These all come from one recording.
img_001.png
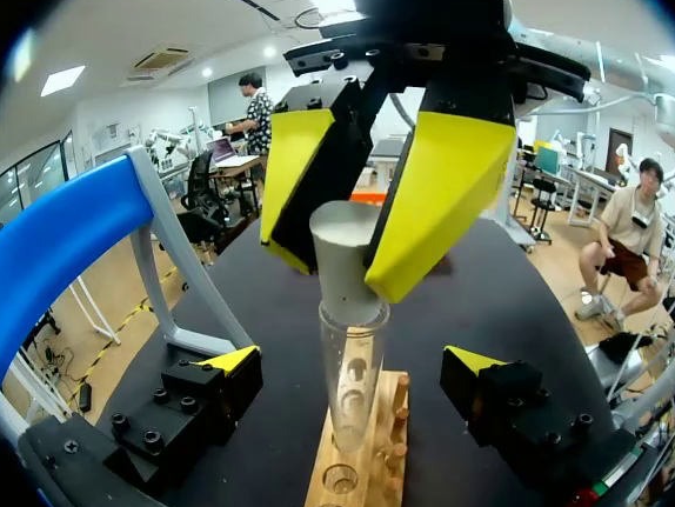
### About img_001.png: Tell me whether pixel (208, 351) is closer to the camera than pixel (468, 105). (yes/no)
no

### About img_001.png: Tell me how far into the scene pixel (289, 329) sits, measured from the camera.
Close to 33.1cm.

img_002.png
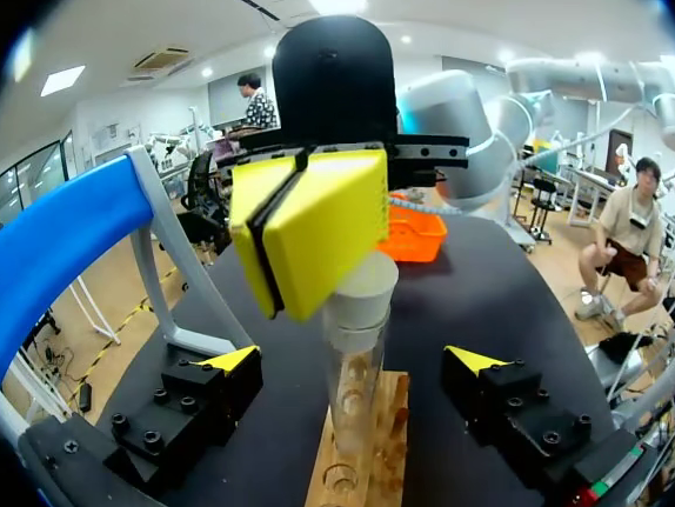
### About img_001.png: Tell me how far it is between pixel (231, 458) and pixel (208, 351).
Just about 14.9cm.

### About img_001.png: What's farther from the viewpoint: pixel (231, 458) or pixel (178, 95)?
Pixel (178, 95), it's more distant.

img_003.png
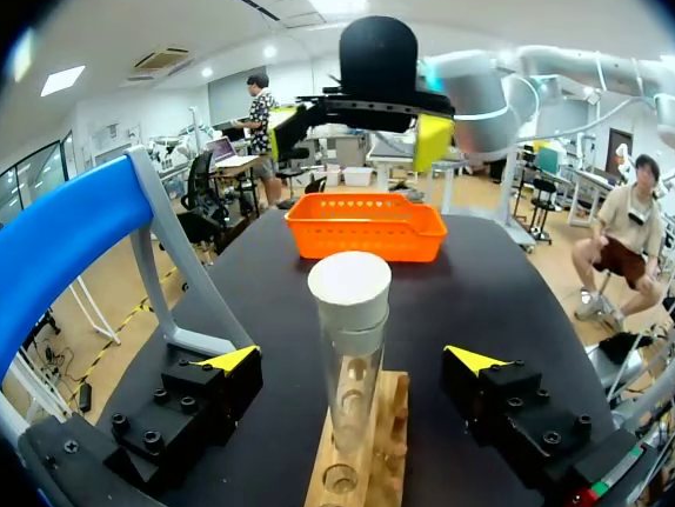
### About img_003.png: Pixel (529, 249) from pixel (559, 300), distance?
That's roughly 70.0cm.

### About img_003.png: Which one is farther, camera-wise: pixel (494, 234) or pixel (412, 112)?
Pixel (494, 234) is farther.

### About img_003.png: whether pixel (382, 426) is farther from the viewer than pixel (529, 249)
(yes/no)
no

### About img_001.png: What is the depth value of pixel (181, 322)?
Roughly 34.2cm from the viewpoint.

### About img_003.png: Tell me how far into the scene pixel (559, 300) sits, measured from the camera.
That's 127.1cm.

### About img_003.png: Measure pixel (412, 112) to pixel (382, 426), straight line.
28.3cm or so.

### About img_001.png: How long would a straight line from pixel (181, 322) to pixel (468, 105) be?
Approximately 44.1cm.

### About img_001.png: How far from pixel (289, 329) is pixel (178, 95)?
Approximately 621.8cm.

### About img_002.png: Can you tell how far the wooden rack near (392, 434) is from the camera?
I'd say 18.3cm.

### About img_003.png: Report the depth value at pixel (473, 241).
Maybe 51.3cm.

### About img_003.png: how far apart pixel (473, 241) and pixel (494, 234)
About 9.4cm.

